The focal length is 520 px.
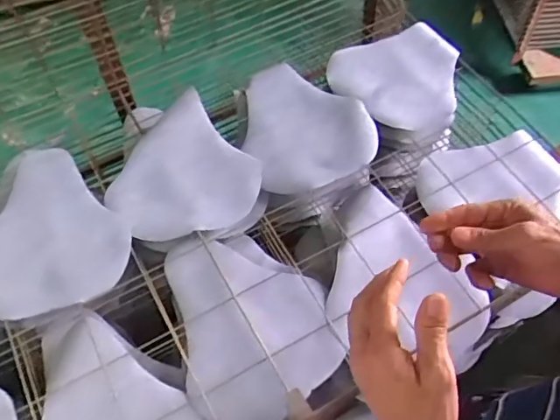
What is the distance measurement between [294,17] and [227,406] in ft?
2.622

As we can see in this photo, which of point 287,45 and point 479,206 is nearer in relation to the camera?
point 479,206

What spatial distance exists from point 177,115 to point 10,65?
27.2 cm

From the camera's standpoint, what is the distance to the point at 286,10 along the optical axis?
107.1cm

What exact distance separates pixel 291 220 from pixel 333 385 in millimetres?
303

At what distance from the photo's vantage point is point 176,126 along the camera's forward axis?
2.937 ft

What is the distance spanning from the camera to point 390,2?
116.7cm

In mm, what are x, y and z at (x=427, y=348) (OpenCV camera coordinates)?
(113, 106, 394)

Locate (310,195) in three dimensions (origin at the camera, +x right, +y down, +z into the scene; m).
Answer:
(0.052, -0.025, 0.881)

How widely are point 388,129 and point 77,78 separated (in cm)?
57.1

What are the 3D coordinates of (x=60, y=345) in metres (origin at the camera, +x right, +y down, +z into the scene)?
(-0.328, 0.202, 0.773)

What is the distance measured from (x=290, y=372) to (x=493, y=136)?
61.7cm

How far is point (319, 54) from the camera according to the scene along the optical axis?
1172 millimetres

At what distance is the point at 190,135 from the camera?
2.942 feet

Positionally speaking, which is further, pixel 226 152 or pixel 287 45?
pixel 287 45

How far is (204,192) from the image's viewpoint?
85.6 cm

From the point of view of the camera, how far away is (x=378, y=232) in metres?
0.814

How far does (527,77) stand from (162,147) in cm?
198.2

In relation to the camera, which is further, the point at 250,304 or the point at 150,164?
the point at 150,164

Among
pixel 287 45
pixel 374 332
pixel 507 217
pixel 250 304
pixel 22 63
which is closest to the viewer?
pixel 374 332

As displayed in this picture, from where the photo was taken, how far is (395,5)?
1.191 metres

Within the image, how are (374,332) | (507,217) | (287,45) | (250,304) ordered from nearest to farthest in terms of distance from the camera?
(374,332), (507,217), (250,304), (287,45)

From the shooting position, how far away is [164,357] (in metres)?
0.769
